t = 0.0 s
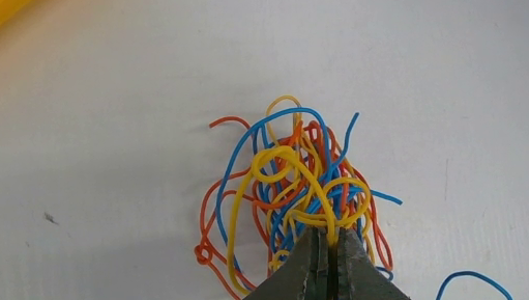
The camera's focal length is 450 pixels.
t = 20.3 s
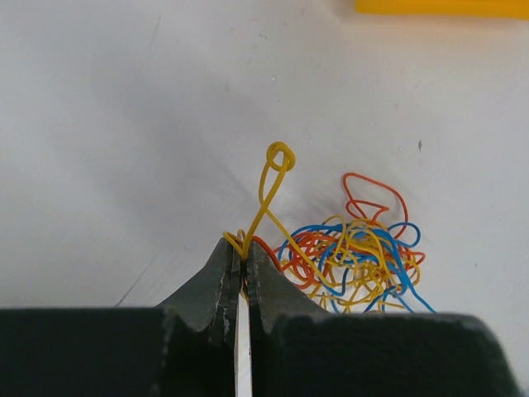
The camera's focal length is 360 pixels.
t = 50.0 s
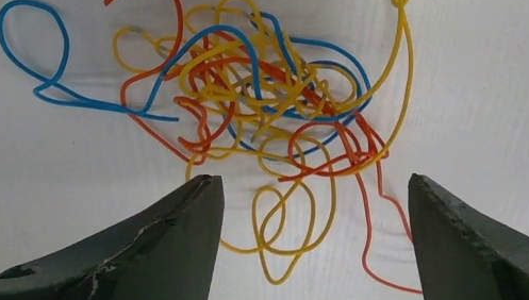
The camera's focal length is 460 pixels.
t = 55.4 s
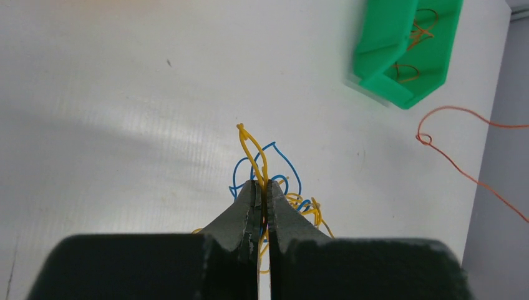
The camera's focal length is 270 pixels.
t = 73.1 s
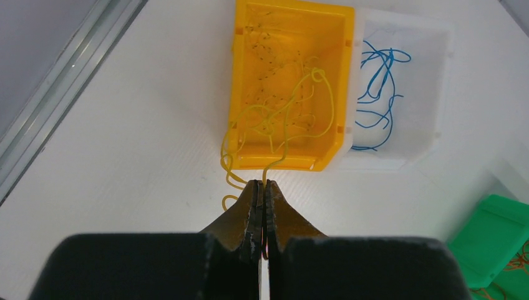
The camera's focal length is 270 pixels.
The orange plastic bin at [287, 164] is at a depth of 323 millimeters.
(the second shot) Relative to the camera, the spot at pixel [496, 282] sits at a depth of 244 millimeters.
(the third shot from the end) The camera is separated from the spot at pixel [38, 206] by 216 millimeters.
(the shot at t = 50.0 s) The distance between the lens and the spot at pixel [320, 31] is 179 millimeters.
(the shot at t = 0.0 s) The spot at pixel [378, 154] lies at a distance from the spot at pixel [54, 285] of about 170 millimeters.
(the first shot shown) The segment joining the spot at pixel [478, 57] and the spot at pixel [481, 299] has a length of 148 millimeters.
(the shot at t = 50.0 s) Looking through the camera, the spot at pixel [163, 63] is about 183 millimeters away.
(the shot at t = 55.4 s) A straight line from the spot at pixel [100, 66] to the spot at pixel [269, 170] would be 200 millimeters long.
